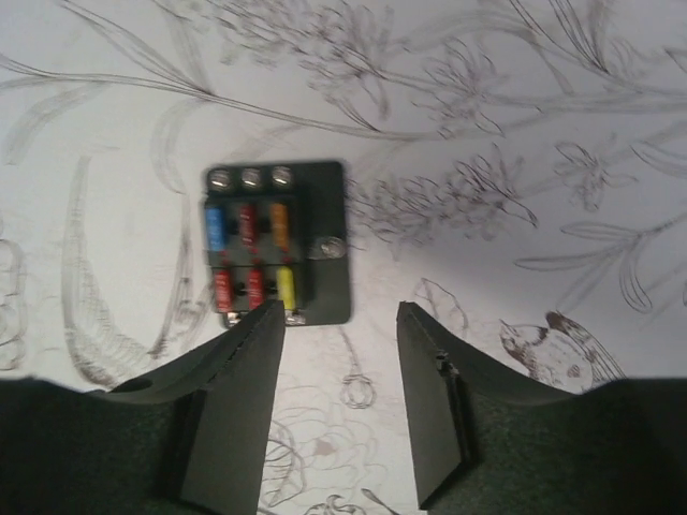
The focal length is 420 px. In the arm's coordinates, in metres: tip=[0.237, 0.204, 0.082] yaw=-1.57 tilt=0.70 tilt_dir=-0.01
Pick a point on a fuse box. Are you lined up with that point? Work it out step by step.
Fuse box: pixel (273, 215)
Where the gripper would land if lowered vertically: (335, 268)
Offset right in the picture: about -0.028 m
Offset up in the picture: about 0.030 m
Picture right, in the arm's axes = (cos(yaw), sin(yaw)) = (cos(-1.57), sin(-1.57)) = (0.001, -1.000)
Picture up, in the arm's axes = (-sin(yaw), cos(yaw)) = (1.000, 0.001)
Move = offset right * picture right + offset up * picture up = -0.028 * (0.001, -1.000) + 0.030 * (1.000, 0.001) = (0.030, 0.028) m
New position = tip + move = (0.237, 0.204) + (0.030, 0.028) = (0.267, 0.232) m
Length of the move = sqrt(0.030^2 + 0.028^2) = 0.041 m
Lined up (within 0.02 m)? 0.041 >= 0.02, so no
